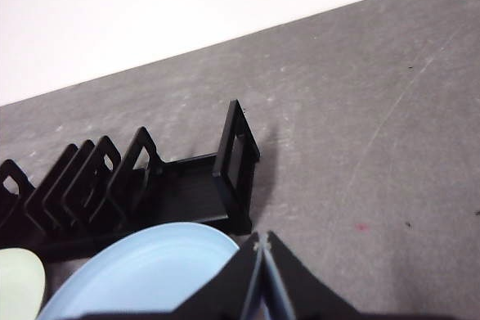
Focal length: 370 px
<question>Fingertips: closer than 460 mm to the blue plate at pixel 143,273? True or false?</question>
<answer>True</answer>
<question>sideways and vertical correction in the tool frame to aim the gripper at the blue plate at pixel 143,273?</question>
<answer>Left 111 mm, then down 141 mm</answer>
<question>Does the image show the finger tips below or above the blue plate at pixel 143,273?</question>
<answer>Above</answer>
